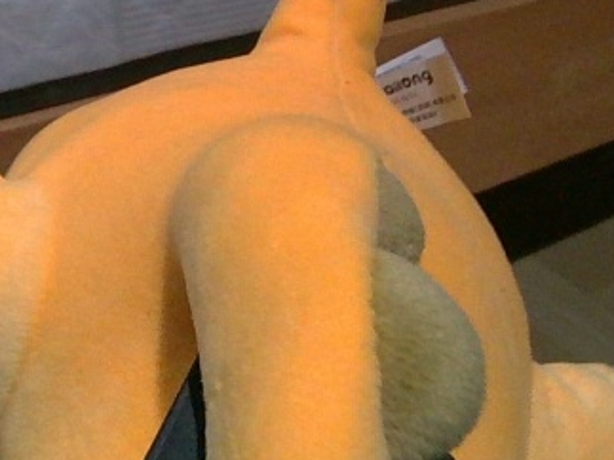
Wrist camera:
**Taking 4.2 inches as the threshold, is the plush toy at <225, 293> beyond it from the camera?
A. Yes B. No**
B.

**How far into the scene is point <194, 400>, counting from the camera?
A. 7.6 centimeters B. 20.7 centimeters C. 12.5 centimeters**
A.

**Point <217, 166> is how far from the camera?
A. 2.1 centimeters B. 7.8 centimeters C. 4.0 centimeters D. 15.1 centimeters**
B.

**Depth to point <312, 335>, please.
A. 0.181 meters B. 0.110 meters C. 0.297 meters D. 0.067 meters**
D.

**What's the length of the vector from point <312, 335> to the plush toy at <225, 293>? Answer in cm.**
1.0 centimeters

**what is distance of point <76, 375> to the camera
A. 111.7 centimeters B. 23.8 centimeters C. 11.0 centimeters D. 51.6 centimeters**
C.

